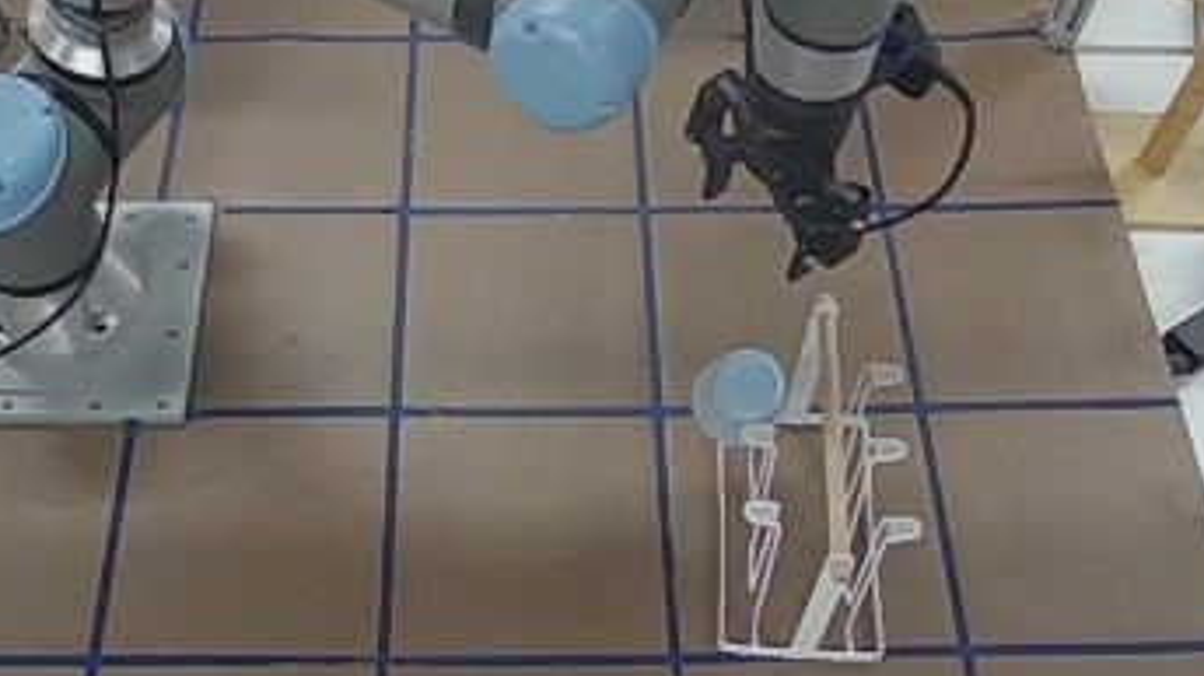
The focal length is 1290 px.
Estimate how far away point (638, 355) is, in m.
1.209
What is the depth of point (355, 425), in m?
1.173
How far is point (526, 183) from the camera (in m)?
1.314
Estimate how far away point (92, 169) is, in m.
1.084
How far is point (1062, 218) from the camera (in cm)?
128.5
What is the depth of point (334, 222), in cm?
129.3
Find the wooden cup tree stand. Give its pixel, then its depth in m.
(1191, 169), 1.400 m
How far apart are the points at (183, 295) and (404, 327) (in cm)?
21.3
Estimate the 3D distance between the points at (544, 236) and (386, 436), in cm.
27.3
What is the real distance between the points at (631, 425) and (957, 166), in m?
0.464
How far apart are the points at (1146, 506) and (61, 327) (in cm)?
96.9
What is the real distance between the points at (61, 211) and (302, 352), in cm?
25.1
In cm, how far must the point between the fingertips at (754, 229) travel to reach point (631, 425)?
26.9
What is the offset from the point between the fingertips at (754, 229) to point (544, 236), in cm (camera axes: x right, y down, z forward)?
-14.9, -5.5, 33.0
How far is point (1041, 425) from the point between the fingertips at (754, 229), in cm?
38.8
